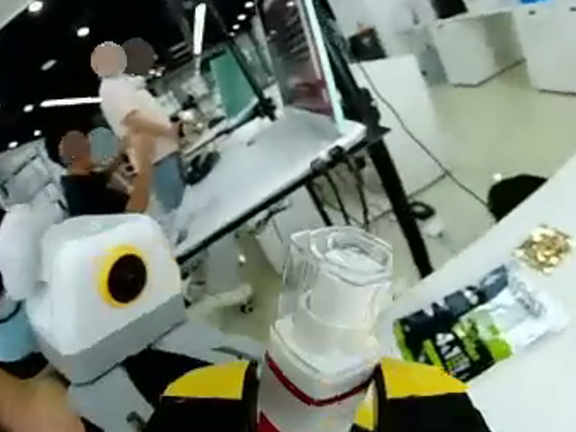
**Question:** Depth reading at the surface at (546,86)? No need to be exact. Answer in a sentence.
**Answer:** The surface at (546,86) sits about 2188 millimeters away.

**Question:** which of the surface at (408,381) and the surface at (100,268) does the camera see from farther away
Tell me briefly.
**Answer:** The surface at (100,268), by depth.

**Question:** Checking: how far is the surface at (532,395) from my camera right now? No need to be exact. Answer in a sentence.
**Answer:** I'd say 221 millimeters.

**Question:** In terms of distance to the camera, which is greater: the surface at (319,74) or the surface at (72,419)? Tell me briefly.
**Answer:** Looks like the surface at (319,74).

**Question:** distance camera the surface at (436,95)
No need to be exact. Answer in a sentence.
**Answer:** It's about 3377 millimeters away.

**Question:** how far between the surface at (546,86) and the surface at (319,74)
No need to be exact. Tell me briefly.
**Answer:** Roughly 2821 millimeters in a straight line.

